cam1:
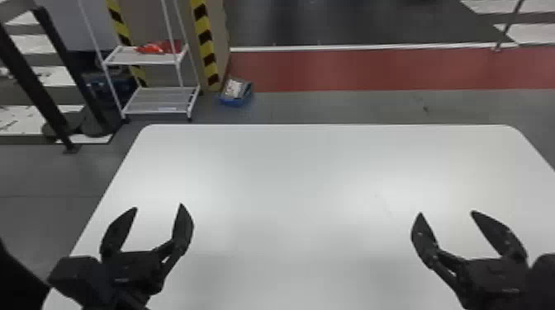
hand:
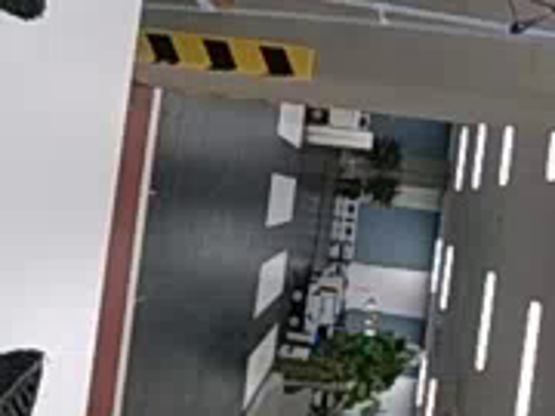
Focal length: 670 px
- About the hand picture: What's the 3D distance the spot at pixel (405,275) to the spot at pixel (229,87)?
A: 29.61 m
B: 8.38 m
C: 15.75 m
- B
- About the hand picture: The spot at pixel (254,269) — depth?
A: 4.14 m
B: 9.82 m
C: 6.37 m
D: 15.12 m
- C
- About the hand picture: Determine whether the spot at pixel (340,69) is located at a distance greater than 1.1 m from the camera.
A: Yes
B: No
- A
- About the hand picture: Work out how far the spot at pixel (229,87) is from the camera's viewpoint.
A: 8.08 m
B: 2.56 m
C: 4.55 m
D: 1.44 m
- B
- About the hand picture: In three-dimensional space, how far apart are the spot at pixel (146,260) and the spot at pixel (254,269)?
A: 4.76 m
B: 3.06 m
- B
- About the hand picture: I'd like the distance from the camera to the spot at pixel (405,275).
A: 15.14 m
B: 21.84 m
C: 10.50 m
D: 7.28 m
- C
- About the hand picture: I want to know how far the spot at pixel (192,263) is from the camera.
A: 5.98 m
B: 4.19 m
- B
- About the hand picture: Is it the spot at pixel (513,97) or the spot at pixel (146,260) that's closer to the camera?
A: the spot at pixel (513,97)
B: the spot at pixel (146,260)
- A
